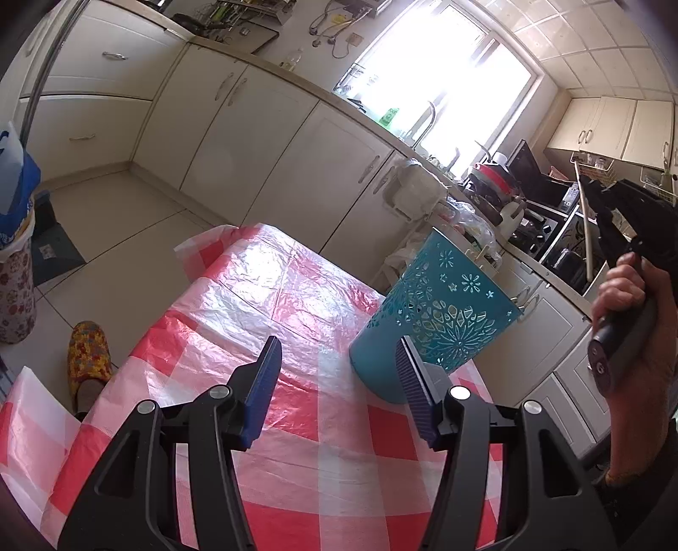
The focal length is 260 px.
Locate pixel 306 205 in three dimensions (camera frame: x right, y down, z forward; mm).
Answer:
(-133, -301, 1087)

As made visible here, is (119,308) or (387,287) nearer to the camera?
(119,308)

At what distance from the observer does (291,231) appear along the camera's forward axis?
1141mm

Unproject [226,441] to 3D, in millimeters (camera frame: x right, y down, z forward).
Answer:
(-33, 49, 61)

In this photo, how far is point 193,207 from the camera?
1.084 meters

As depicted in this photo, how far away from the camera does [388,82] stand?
1.325 m

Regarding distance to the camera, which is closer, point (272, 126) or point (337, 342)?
point (337, 342)

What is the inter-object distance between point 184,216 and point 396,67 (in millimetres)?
1562

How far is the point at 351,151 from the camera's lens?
38.76 inches

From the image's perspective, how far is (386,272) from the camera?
1.067 m

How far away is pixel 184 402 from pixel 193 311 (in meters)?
0.081

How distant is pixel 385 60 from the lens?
4.114 ft

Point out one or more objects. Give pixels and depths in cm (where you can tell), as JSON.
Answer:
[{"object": "chopstick", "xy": [587, 237]}, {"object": "teal basket", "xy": [441, 314], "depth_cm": 20.5}, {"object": "yellow patterned slipper", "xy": [88, 360]}, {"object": "counter", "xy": [263, 296], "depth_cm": 26.1}]

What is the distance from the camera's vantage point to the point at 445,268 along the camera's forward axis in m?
0.204

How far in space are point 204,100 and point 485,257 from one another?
1.369m

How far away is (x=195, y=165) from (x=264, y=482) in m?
1.237

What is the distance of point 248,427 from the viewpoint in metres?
0.068

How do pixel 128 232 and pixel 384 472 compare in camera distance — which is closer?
pixel 384 472
